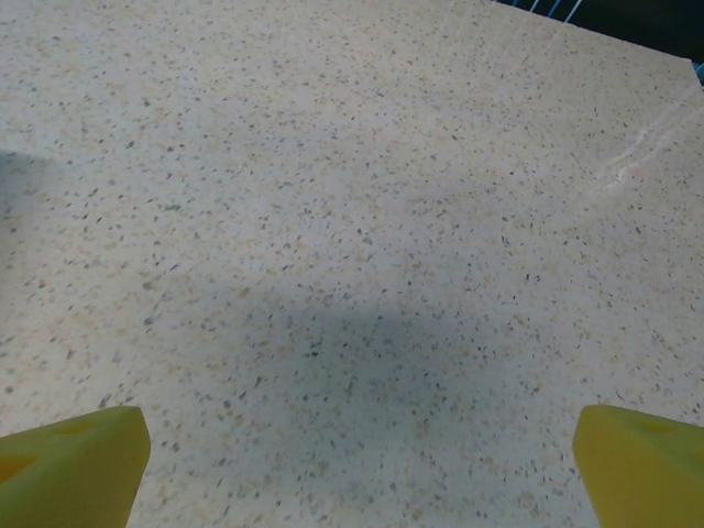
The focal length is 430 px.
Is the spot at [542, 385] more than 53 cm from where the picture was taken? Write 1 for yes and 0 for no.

0

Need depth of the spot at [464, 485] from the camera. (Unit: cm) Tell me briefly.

The z-distance from the camera to the spot at [464, 485] is 18.5 cm.

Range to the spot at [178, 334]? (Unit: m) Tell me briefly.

Looking through the camera, the spot at [178, 334] is about 0.189 m away.

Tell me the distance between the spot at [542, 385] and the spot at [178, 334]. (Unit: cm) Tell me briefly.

The Euclidean distance from the spot at [542, 385] to the spot at [178, 334] measures 17.7 cm.

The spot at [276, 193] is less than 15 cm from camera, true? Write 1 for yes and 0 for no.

0

